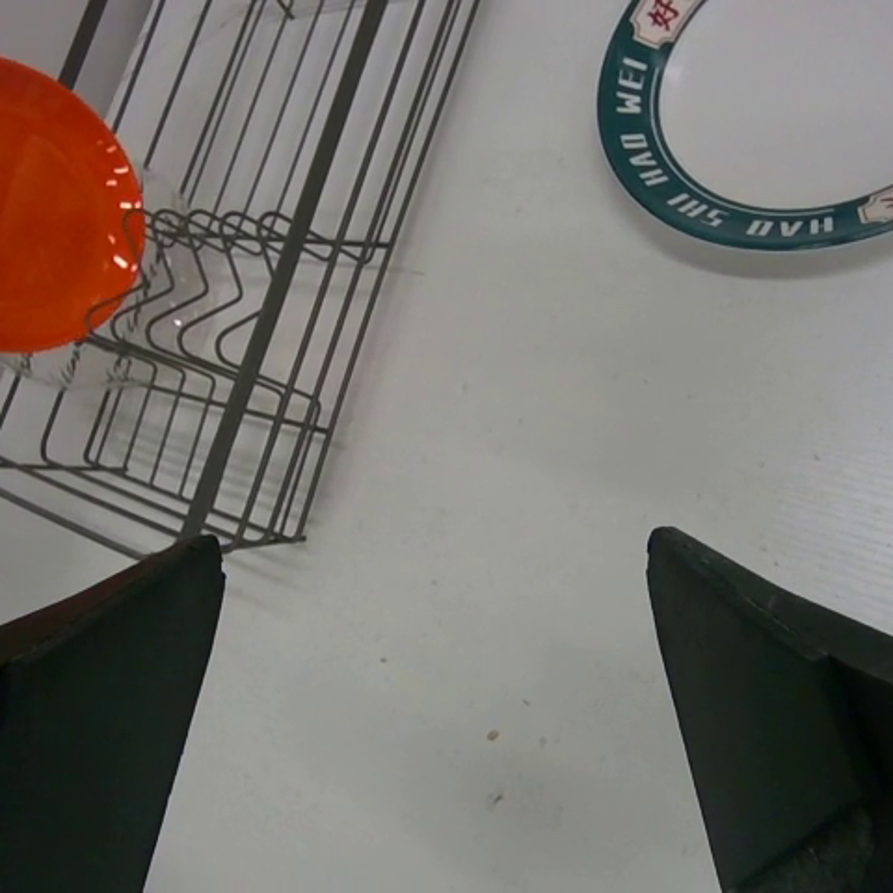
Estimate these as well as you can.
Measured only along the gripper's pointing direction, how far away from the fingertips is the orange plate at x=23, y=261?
about 10.1 in
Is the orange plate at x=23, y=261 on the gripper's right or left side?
left
